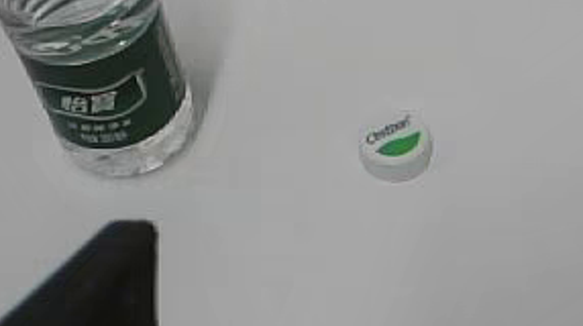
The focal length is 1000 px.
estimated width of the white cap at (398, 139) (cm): 3.0
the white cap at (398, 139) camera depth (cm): 42.2
